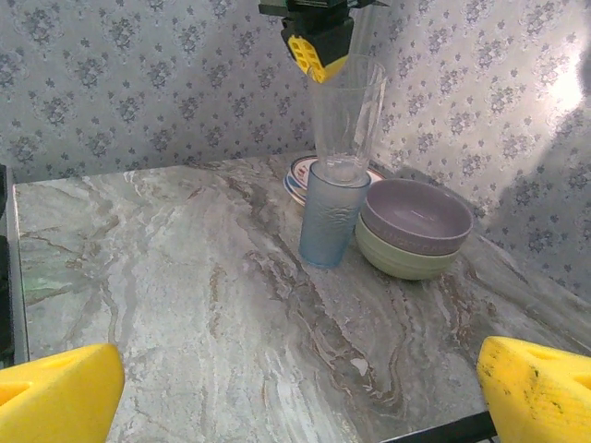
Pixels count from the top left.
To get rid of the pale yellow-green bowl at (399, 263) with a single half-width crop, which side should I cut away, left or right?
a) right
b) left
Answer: a
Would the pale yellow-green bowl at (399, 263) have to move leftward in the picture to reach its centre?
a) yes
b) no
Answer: a
